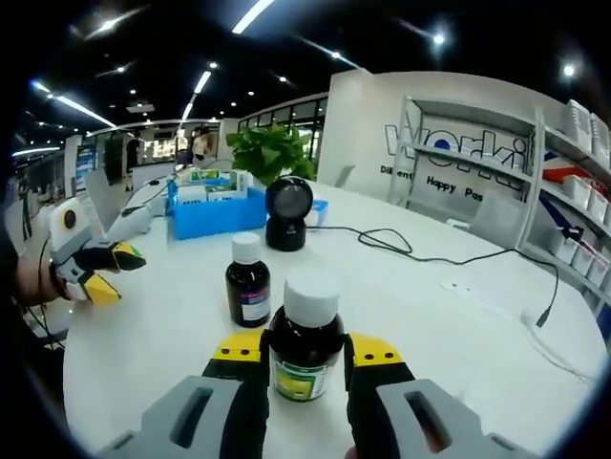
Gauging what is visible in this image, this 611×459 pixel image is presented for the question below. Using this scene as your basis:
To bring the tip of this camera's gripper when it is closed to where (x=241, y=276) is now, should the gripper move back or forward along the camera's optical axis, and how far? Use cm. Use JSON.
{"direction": "forward", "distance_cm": 5.2}

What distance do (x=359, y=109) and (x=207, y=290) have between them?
10.720 ft

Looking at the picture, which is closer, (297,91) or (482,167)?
(482,167)

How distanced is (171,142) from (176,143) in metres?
0.185

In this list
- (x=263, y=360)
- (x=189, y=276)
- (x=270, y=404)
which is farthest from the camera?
(x=189, y=276)

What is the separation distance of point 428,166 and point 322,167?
186.0 centimetres

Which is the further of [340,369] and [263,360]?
[340,369]

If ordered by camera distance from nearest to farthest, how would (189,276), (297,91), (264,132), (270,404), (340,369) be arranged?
(270,404) < (340,369) < (189,276) < (264,132) < (297,91)

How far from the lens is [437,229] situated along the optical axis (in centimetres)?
65.4

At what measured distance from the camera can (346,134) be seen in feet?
9.641

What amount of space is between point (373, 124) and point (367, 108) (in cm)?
30.8

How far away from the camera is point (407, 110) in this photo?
1.750 metres

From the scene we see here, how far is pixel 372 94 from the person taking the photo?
7.933ft

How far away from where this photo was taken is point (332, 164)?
10.695ft

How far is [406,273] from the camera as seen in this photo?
1.142 ft

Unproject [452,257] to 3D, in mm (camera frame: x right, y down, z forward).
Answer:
(352, 55, 429)

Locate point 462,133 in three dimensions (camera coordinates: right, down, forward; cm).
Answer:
(176.2, -122.2, 169.1)

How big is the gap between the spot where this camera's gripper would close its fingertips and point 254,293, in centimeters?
8.8

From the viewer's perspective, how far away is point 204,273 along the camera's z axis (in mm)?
283

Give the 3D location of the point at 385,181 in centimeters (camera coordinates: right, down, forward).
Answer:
(100.3, -77.7, 267.1)

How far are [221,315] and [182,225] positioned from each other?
0.812ft

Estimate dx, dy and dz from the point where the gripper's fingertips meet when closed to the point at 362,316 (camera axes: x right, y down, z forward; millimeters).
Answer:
(50, 46, 111)

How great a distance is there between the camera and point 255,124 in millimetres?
5454

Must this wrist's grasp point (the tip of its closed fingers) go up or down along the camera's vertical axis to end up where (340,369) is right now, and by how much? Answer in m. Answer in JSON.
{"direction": "down", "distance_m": 0.074}

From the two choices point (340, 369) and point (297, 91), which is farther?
point (297, 91)

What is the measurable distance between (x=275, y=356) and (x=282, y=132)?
0.725 metres

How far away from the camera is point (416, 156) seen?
7.272 ft
